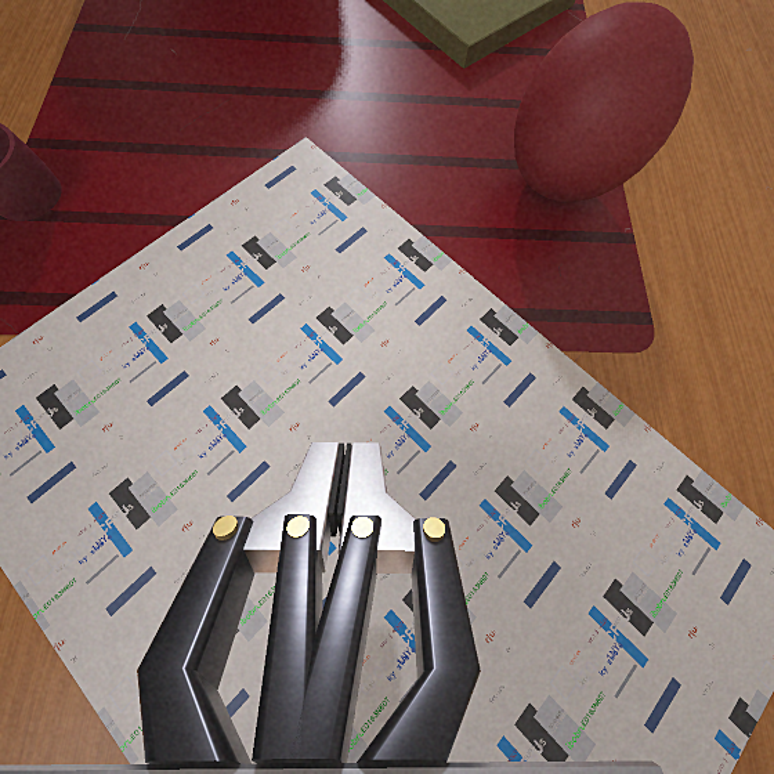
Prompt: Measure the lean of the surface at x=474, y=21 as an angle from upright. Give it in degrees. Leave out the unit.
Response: 90

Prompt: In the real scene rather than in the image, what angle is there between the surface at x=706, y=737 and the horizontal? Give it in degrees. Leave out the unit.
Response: 0

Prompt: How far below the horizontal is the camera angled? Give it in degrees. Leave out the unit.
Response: 76

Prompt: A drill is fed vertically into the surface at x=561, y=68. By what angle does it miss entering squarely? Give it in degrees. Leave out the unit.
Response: 52

